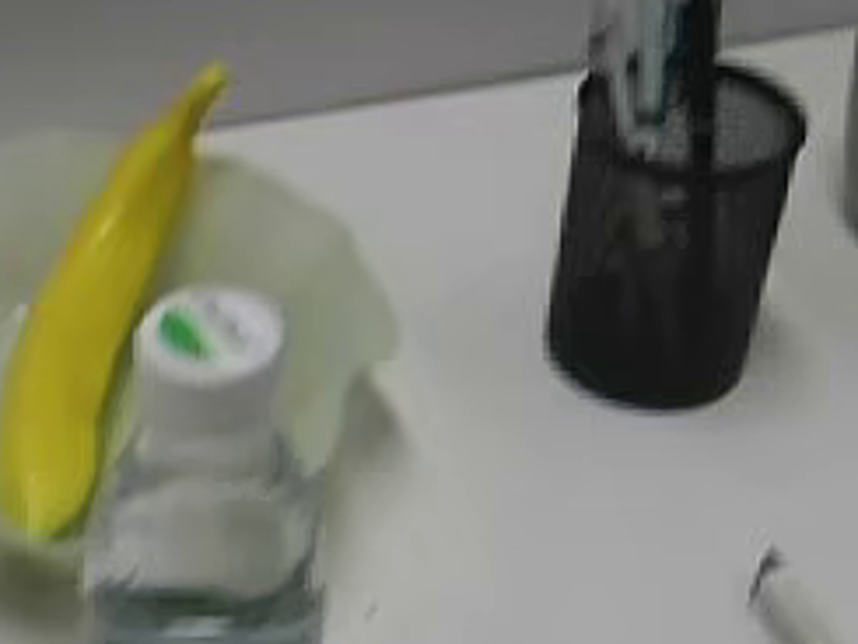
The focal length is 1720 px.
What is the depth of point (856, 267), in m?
0.674
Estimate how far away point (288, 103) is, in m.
0.770
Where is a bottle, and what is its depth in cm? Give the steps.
Pixel: (208, 614)
Opposite edges: (85, 607), (320, 607)
Size in the image = 320 − 85 = 235 px
Actual size ≈ 5.4 cm
Distance = focal length × actual size / size in the image = 1720 × 5.4 / 235 = 39.5 cm
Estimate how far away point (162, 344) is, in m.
0.382
